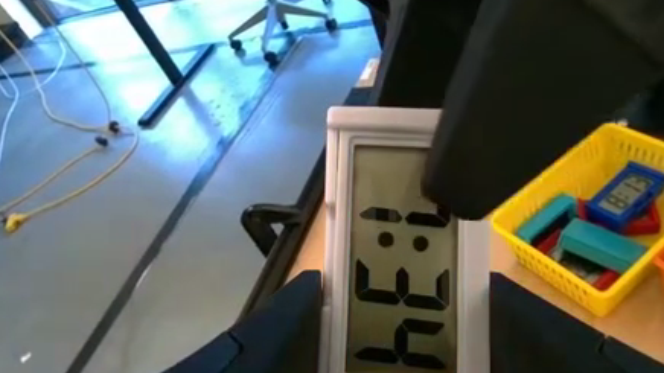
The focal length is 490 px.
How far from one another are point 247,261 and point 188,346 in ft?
1.141

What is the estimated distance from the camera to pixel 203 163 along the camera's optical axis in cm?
230.7

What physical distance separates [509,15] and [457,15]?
6.3 centimetres

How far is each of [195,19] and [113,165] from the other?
1.447m

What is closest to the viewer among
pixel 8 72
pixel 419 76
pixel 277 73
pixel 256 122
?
pixel 419 76

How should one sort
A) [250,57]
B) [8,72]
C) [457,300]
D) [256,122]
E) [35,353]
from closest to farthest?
[457,300] < [35,353] < [256,122] < [250,57] < [8,72]

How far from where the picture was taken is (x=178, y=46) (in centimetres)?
331.0

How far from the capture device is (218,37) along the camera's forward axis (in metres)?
3.184

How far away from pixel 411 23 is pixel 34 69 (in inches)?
183.85

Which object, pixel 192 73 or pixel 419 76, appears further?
pixel 192 73

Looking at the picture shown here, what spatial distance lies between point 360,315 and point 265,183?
197.3 centimetres

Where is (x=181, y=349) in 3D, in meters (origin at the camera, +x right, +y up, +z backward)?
(-0.483, -0.528, -1.588)

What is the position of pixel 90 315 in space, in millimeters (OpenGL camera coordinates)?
(-901, -486, -1853)

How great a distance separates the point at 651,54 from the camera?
0.230ft

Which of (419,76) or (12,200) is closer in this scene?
(419,76)

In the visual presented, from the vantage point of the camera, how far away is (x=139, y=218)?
7.149ft

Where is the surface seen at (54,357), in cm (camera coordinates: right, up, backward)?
(-99.1, -61.1, -176.5)

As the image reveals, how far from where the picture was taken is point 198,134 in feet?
8.238

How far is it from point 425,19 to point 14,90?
177.45 inches

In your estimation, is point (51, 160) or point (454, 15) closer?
point (454, 15)

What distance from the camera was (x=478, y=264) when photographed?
95 millimetres

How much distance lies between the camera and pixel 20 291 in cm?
209.8

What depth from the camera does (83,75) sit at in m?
3.592
